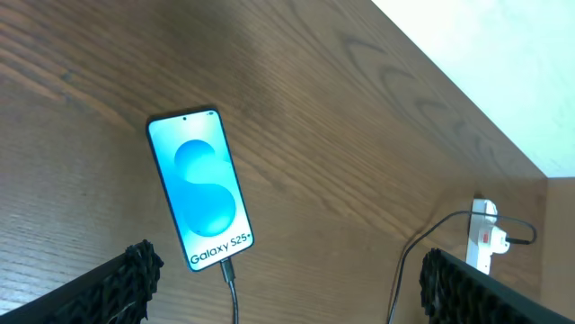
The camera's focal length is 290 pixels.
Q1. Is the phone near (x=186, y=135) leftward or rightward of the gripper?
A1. The side of the gripper that the phone near (x=186, y=135) is on is the left.

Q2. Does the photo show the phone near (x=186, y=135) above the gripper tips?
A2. Yes.

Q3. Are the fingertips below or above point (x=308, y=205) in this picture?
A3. In the picture, the fingertips are below point (x=308, y=205).

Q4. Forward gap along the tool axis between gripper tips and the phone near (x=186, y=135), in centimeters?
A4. Looking down the gripper's axis, the fingertips are behind the phone near (x=186, y=135) by 20.6 centimetres.

